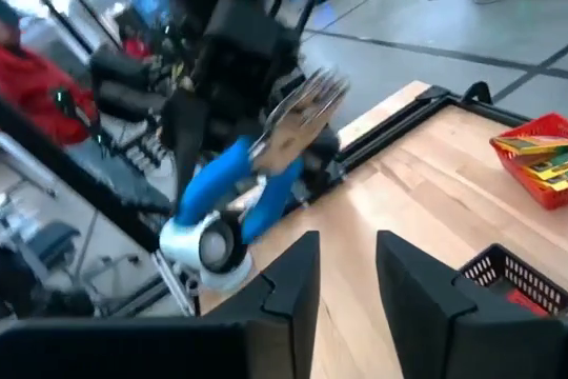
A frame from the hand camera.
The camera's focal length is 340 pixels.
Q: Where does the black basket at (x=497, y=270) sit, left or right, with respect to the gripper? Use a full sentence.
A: Aligning the TCP with the black basket at (x=497, y=270) requires a shift to the right.
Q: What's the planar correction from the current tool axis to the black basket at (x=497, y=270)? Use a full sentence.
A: To line the gripper up with the black basket at (x=497, y=270) in its own frame, it should move 8.9 in right and 8.2 in down.
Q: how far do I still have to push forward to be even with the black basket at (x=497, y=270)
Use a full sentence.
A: For the fingertips to be even with the black basket at (x=497, y=270), the arm must advance 11.4 in.
